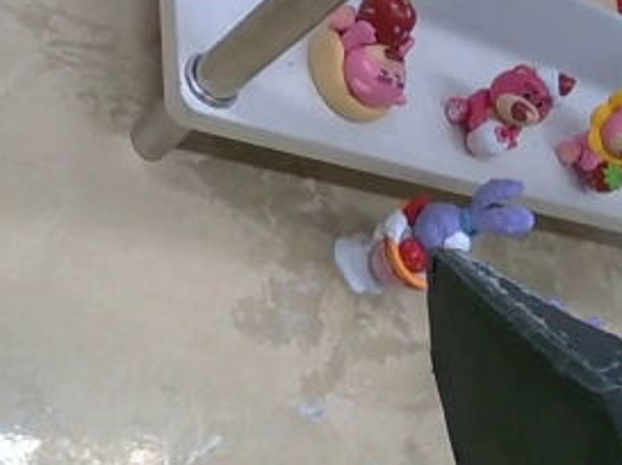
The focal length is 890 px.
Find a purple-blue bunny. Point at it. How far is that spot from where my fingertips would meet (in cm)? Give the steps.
Where the fingertips would meet: at (163, 268), depth: about 14.8 cm
Purple-blue bunny: at (443, 226), depth: about 47.5 cm
Forward = object depth - fingertip depth = 47.5 - 14.8 = 32.7 cm
Right of the fingertips: about 13.1 cm
Down from the fingertips: about 3.2 cm
Total distance = sqrt(forward^2 + right^2 + down^2) = sqrt(32.7^2 + 13.1^2 + 3.2^2) = 35.4 cm
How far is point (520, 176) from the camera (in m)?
0.545
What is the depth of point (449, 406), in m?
0.134
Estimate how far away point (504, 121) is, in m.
0.516
